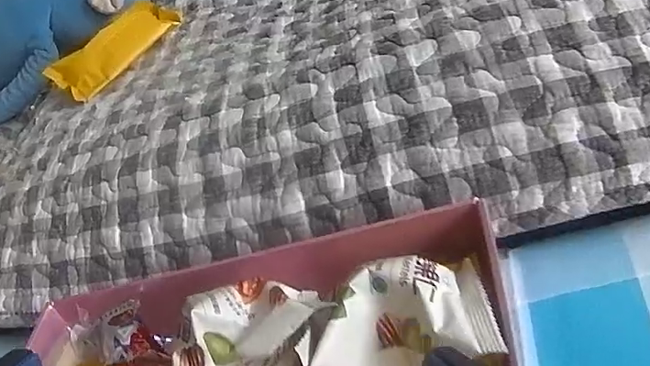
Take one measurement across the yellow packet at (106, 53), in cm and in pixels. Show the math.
Physical span ≈ 12.3 cm
Opposite edges: (61, 87), (168, 9)
Span in pixels = √((168 - 61)² + (87 - 9)²) = 132 px
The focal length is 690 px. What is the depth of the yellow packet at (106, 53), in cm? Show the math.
Distance = focal length × physical span / span in pixels = 690 × 12.3 / 132 = 64.3 cm
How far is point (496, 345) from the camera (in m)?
0.232
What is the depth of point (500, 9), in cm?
35.8
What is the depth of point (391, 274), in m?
0.250
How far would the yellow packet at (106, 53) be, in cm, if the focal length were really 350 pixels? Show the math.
Distance = focal length × physical span / span in pixels = 350 × 12.3 / 132 = 32.6 cm
